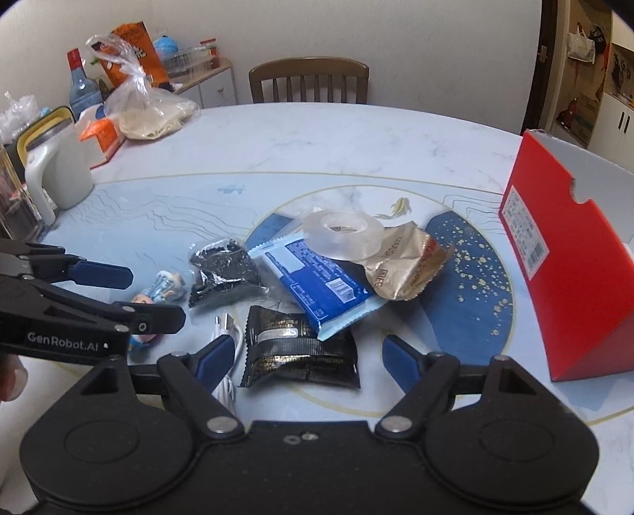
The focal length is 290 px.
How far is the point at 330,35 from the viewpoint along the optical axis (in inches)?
32.27

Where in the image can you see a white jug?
(60,174)

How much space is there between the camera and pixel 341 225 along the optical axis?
8.43 inches

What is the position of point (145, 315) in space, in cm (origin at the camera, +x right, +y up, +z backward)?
(-9.4, -2.2, -15.0)

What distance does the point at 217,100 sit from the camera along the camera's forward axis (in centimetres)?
91.5

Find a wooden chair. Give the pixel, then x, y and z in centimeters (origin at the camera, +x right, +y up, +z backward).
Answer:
(309, 67), at (-0.4, 75.1, -87.2)

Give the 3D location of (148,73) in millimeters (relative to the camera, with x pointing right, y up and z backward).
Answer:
(-425, 533, -553)

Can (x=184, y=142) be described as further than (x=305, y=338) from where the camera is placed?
Yes

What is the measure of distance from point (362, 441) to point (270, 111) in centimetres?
57.2

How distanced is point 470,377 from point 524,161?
23.5 cm

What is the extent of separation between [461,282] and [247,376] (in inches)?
6.79

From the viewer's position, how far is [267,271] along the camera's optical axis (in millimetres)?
205

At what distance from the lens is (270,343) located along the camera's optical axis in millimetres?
163

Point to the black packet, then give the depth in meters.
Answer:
[297,349], 0.158 meters

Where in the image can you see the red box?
[571,269]

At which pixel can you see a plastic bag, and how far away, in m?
(147, 115), 0.444 m

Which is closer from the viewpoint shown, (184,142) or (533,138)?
(533,138)

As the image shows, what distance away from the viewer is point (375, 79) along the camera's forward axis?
0.93 meters

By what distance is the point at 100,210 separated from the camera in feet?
1.08

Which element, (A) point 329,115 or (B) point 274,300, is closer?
(B) point 274,300

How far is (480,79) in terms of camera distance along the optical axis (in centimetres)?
82.1

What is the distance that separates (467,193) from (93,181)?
1.867ft
